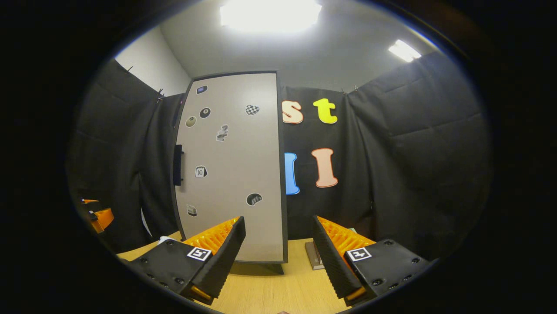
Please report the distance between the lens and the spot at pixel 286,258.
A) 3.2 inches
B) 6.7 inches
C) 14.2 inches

C

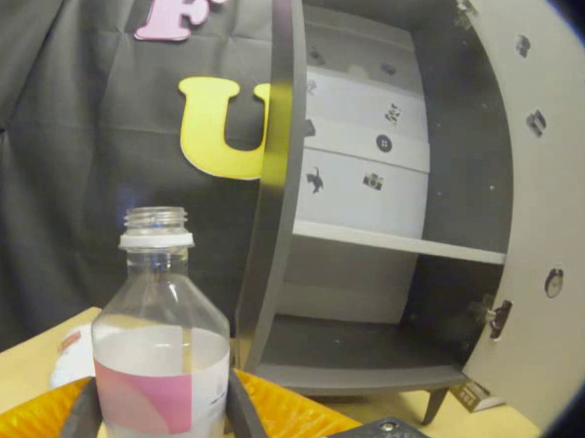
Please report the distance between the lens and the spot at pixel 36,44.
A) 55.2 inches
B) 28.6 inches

B

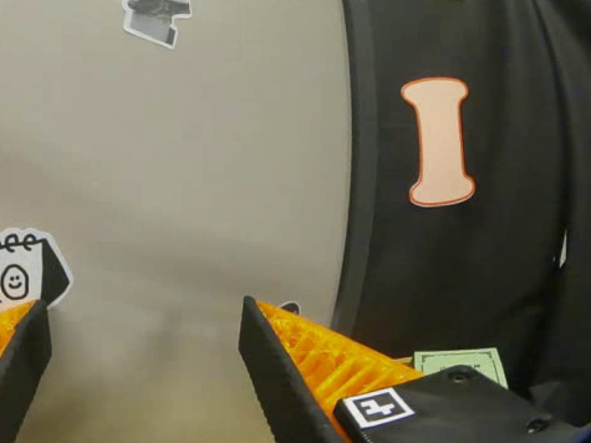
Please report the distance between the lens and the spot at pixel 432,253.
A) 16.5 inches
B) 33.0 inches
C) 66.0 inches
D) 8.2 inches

B

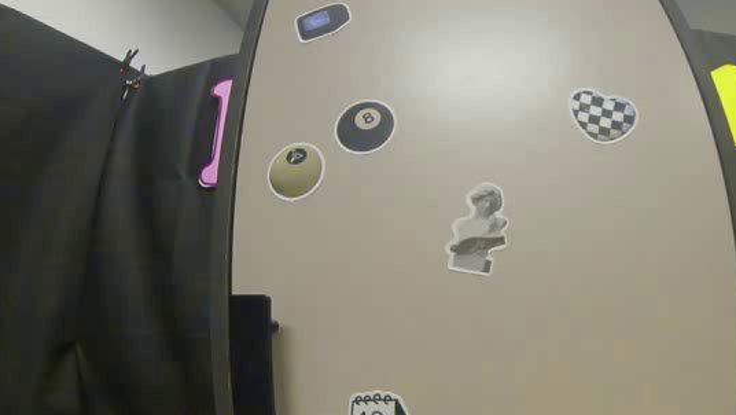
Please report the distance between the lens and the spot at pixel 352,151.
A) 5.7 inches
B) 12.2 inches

B

